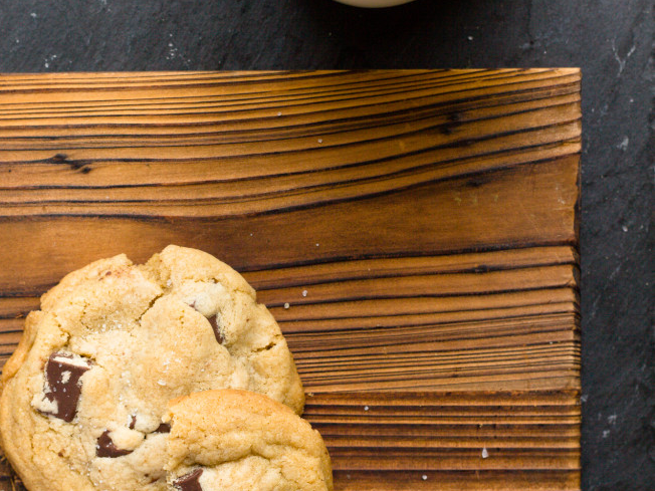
width of the melted chocolate chunk @ (x=63, y=384):
9 millimeters
the melted chocolate chunk @ (x=63, y=384) longest visible dimension:
16 millimeters
distance from camera to the melted chocolate chunk @ (x=63, y=384):
292 millimeters
